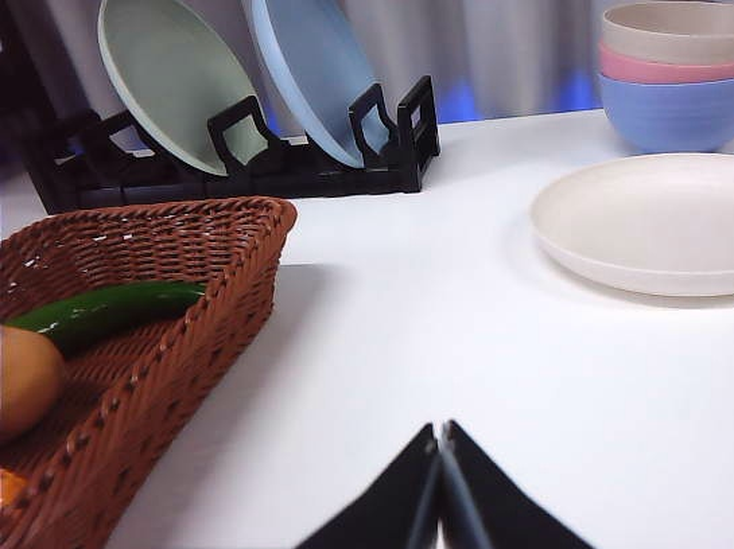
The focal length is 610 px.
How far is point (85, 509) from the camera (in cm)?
23.3
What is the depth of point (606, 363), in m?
0.325
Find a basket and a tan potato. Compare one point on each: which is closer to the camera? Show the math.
Basket: pixel (136, 386), depth ≈ 24.1 cm
Tan potato: pixel (34, 369), depth ≈ 28.6 cm
Depths: 24.1 < 28.6
Answer: basket
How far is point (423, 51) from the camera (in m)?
0.743
